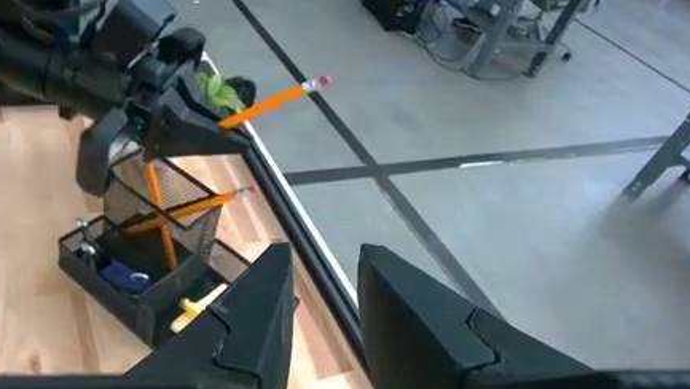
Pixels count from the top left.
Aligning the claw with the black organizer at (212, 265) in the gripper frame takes 9 cm to the left and 21 cm down.
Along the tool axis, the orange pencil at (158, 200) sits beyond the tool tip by 35 cm.
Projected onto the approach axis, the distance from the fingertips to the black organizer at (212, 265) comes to 37 cm.
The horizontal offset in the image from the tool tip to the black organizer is 9 cm to the left.
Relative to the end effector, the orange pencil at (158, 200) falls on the left.
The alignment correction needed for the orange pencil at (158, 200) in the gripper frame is 13 cm to the left and 13 cm down.
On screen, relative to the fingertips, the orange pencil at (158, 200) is higher.
